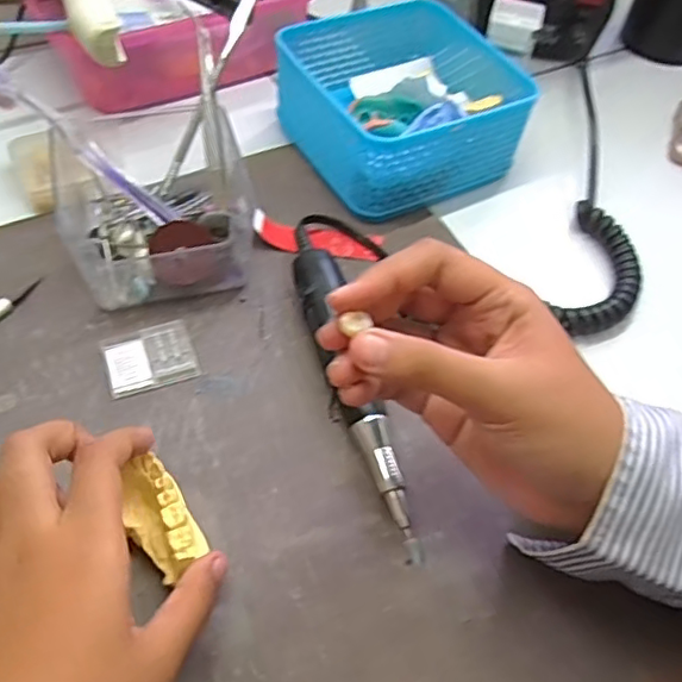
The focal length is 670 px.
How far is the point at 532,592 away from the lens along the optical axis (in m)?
0.294

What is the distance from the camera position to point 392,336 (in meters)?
0.234

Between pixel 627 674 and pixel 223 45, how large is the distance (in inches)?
14.62

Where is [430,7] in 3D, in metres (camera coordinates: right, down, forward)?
(0.062, -0.232, 0.464)

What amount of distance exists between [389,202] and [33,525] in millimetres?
271

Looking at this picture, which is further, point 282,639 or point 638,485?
point 282,639

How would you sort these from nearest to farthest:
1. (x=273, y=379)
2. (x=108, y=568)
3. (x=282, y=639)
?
1. (x=108, y=568)
2. (x=282, y=639)
3. (x=273, y=379)

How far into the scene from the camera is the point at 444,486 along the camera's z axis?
323 millimetres

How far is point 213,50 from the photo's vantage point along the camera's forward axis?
373 millimetres

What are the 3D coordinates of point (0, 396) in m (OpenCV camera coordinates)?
(-0.168, 0.028, 0.329)

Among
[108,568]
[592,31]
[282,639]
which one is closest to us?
[108,568]

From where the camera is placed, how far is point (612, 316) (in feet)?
1.239

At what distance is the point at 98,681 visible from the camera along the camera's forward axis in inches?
8.32

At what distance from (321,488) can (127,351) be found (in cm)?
12.4

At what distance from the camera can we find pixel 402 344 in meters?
0.232

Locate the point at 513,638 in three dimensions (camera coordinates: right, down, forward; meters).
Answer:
(0.074, 0.127, 0.284)

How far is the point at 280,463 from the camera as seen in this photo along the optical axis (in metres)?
0.320

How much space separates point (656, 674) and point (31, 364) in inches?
12.73

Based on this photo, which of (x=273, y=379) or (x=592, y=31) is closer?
(x=273, y=379)

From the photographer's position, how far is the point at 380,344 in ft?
0.765

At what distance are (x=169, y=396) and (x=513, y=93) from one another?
0.297 metres

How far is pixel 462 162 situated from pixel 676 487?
24.8cm
